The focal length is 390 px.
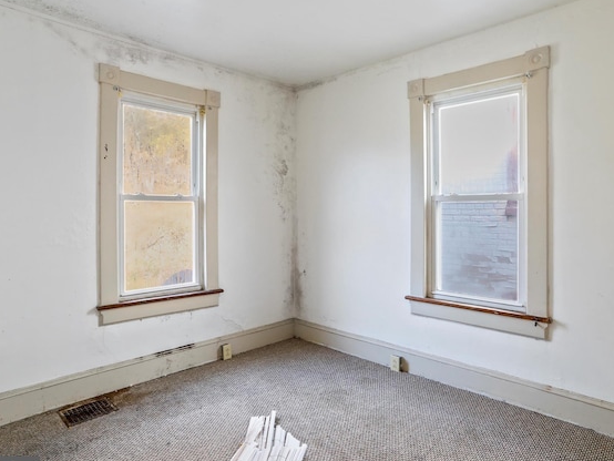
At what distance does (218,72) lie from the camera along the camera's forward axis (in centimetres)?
340

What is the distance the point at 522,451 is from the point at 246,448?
1473 mm

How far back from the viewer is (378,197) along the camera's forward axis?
3.35 m

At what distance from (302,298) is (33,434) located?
7.78 ft

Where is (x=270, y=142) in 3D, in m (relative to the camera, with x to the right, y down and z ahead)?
(-0.36, -0.88, 3.82)

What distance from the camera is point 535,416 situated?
8.05ft

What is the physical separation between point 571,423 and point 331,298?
2003mm

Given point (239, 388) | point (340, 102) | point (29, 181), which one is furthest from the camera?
point (340, 102)

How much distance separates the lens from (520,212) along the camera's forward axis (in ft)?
8.57

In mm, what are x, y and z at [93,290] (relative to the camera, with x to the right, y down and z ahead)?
(-1497, 422, 2744)

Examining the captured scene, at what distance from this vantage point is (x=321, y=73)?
3589 mm

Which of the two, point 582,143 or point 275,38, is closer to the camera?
point 582,143

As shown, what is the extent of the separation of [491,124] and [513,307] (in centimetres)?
128

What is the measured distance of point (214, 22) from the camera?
2589 millimetres

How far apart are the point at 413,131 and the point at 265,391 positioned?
2.27m

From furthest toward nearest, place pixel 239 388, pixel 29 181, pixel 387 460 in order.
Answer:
1. pixel 239 388
2. pixel 29 181
3. pixel 387 460

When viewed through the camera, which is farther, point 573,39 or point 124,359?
point 124,359

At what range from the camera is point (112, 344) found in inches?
112

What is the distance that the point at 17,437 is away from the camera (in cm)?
225

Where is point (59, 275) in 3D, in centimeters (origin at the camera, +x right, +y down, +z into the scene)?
(-164, 30, 259)

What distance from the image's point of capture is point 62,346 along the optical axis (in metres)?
2.61

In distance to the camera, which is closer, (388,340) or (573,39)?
(573,39)

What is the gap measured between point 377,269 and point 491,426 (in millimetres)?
1416
